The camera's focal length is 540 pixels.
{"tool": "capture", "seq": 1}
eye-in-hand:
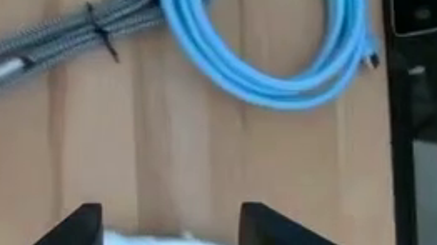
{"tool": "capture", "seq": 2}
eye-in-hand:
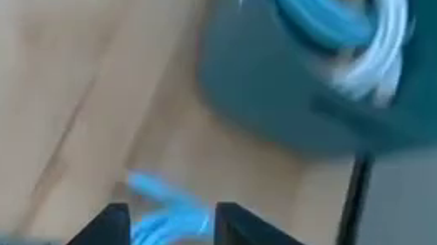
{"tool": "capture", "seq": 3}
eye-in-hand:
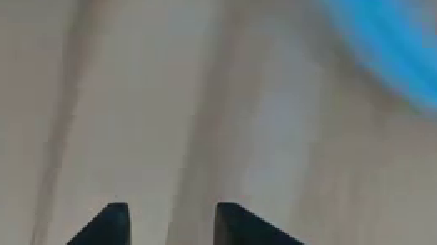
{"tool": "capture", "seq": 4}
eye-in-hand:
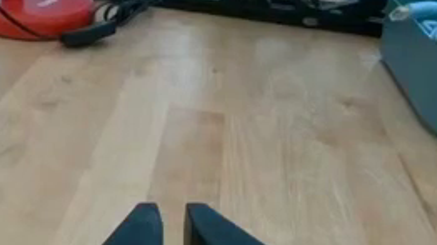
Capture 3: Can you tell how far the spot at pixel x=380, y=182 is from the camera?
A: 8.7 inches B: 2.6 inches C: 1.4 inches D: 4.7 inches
A
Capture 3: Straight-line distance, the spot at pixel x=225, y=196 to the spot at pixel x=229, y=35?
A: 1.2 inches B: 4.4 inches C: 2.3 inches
C
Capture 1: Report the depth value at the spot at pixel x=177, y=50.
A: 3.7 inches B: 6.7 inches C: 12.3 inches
C
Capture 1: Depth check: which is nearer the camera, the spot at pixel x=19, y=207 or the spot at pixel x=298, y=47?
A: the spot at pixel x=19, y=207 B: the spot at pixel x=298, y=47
A
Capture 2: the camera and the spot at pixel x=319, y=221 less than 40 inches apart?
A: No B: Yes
B
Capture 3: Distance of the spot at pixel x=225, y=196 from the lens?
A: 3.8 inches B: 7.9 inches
B
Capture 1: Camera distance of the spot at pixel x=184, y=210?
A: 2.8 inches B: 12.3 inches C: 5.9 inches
B
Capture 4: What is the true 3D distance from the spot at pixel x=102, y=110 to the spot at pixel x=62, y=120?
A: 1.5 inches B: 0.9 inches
A
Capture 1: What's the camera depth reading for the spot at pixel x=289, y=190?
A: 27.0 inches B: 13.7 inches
B
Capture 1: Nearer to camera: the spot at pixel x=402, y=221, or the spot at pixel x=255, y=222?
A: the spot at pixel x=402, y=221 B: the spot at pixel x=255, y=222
B
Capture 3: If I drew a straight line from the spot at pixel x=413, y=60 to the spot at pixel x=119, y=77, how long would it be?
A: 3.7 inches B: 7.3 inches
A
